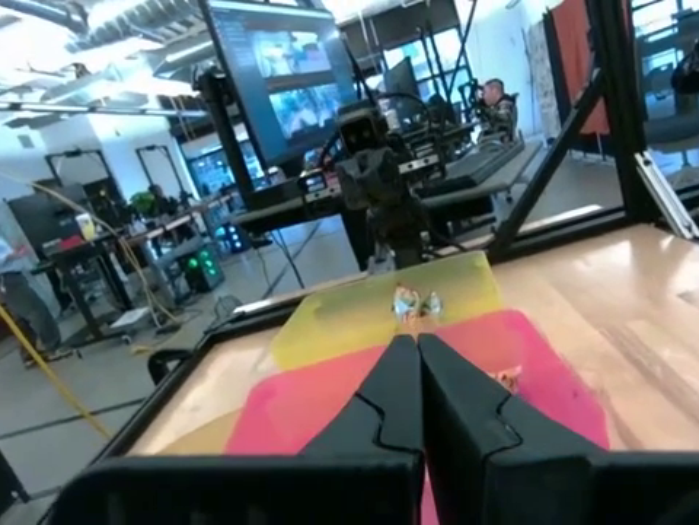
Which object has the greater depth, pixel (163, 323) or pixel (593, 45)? Pixel (163, 323) is deeper.
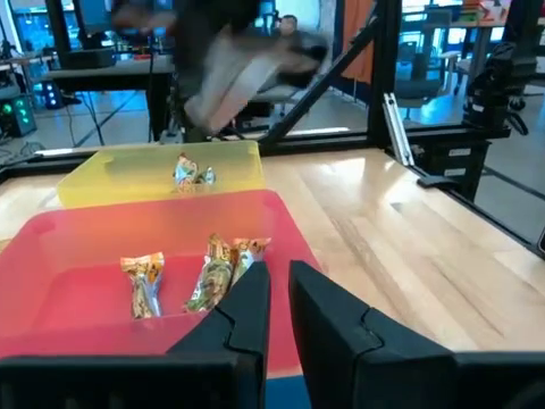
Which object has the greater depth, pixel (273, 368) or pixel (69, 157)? Pixel (69, 157) is deeper.
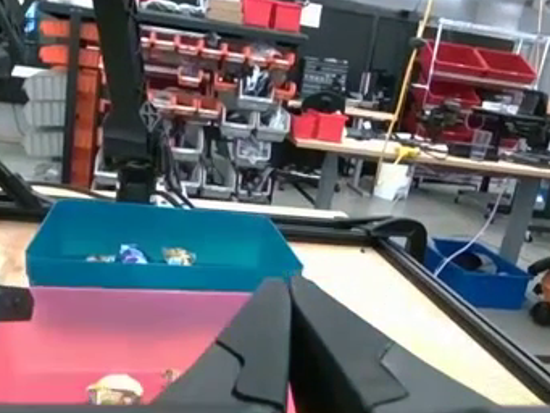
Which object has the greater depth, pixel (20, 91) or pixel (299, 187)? Pixel (299, 187) is deeper.
